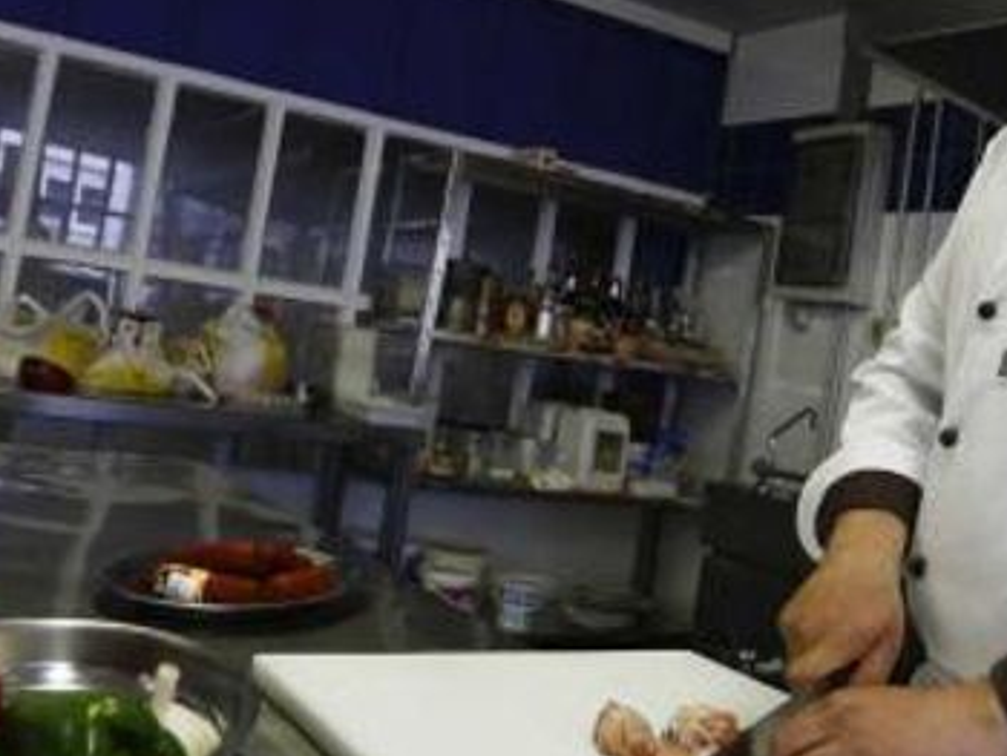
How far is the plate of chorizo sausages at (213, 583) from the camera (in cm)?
117.0
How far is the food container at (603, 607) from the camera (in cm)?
393.4
